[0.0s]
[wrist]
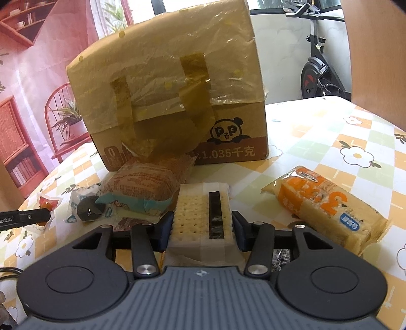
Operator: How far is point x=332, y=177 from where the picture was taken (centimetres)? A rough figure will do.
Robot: Around 18 centimetres
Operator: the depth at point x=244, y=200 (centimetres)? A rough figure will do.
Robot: Around 20 centimetres
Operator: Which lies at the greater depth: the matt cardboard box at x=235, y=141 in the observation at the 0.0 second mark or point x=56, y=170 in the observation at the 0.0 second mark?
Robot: Point x=56, y=170 in the observation at the 0.0 second mark
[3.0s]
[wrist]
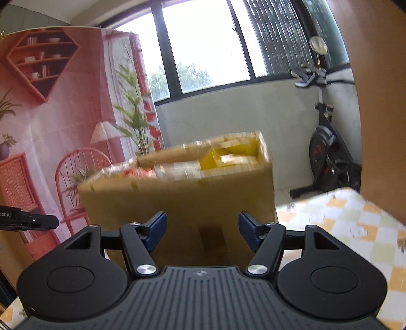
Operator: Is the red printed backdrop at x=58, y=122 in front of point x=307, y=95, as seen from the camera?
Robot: Yep
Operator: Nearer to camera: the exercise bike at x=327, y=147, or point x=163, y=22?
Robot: The exercise bike at x=327, y=147
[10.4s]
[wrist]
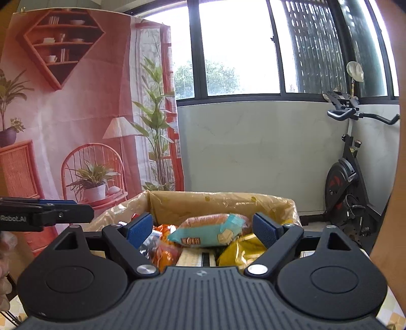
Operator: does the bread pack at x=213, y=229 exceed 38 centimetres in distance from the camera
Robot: Nope
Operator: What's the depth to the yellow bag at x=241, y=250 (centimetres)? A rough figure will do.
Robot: Around 20 centimetres
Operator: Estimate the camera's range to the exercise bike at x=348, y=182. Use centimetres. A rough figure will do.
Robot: Around 92 centimetres
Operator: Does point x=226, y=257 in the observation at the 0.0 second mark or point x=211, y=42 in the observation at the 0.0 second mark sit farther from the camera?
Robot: Point x=211, y=42 in the observation at the 0.0 second mark
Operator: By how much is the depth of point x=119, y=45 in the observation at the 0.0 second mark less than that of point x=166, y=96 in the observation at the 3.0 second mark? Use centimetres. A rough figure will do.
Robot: 155 centimetres
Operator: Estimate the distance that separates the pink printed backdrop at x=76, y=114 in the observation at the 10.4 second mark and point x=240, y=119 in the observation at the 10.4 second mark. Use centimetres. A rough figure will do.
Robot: Around 119 centimetres
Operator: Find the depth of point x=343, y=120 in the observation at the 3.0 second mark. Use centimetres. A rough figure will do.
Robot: Around 115 centimetres
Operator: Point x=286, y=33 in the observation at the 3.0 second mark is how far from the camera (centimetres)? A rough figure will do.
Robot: Around 140 centimetres
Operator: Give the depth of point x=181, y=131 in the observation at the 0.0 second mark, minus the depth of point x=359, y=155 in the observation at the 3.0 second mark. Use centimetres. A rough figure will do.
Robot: -76 centimetres
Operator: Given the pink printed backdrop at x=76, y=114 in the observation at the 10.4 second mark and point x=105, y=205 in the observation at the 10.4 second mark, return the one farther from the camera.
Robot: Point x=105, y=205 in the observation at the 10.4 second mark
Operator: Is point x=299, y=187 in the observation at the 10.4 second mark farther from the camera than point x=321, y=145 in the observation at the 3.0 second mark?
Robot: Yep
